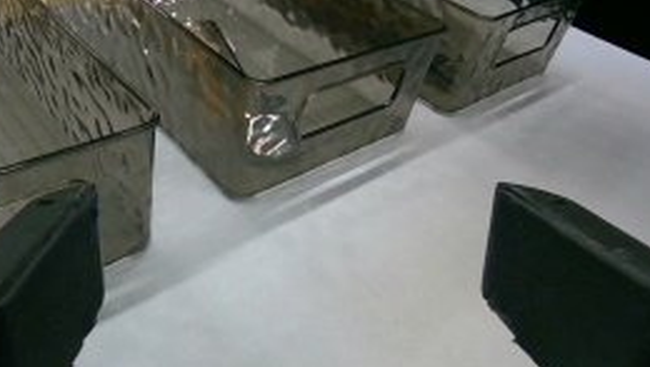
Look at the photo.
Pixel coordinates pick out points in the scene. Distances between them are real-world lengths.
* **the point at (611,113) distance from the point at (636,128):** 2.2 centimeters
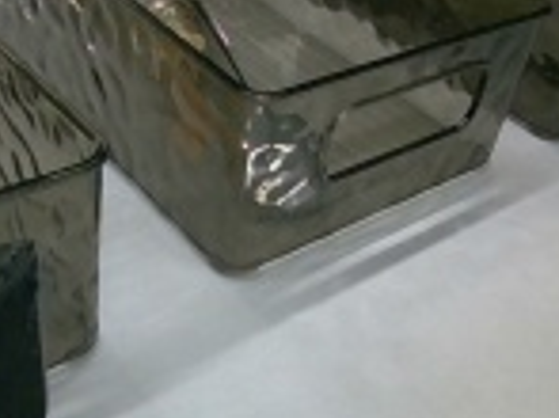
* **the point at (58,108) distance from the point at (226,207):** 6.9 centimeters
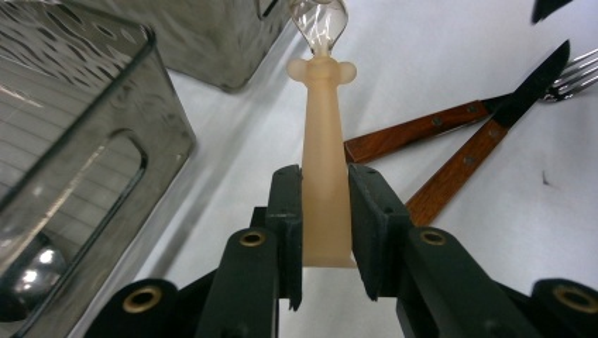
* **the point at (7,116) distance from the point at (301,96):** 17.8 centimeters
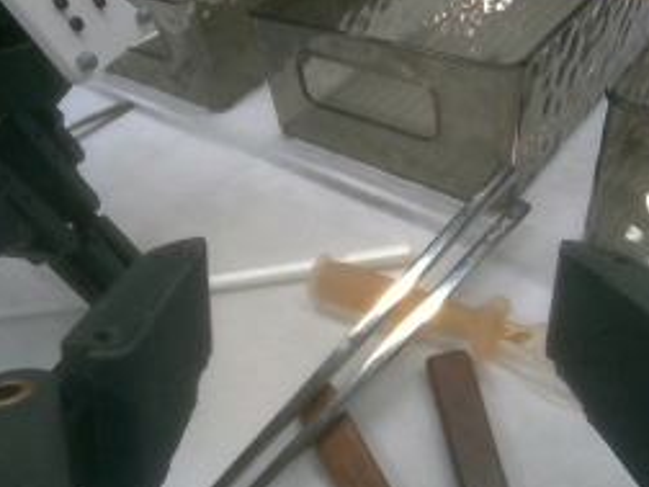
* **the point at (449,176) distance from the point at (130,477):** 22.3 centimeters
